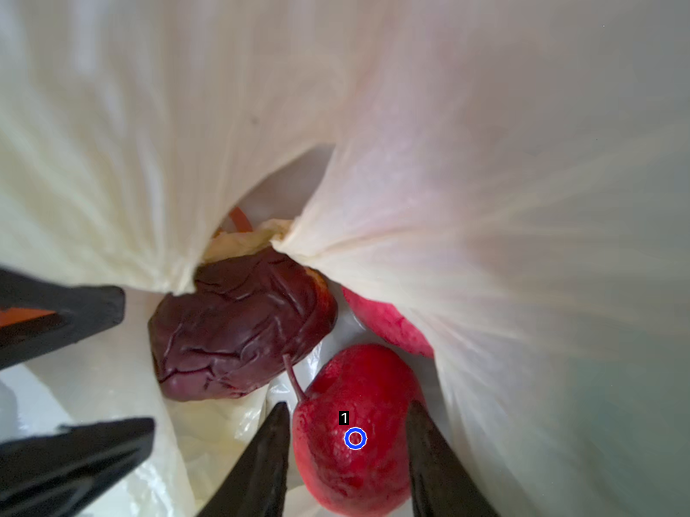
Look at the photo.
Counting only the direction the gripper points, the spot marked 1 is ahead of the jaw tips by 0.8 centimeters.
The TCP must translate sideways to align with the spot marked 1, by 0.2 centimeters to the right.
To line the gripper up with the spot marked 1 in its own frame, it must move 2.2 centimeters down.
